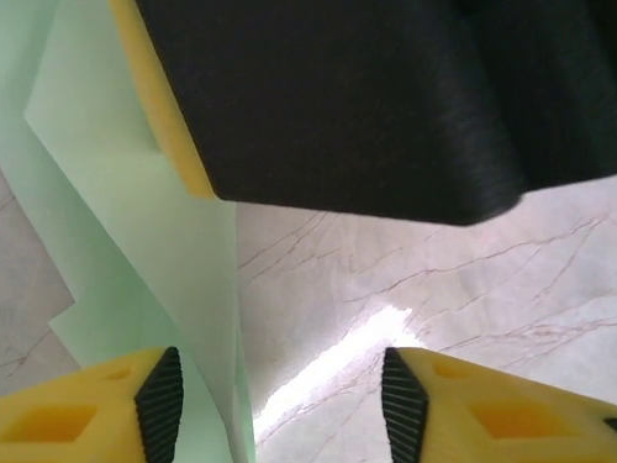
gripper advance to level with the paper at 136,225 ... 1.0 inches
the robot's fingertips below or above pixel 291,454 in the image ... Above
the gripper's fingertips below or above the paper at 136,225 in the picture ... Below
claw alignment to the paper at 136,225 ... Left by 1.3 inches, up by 0.7 inches
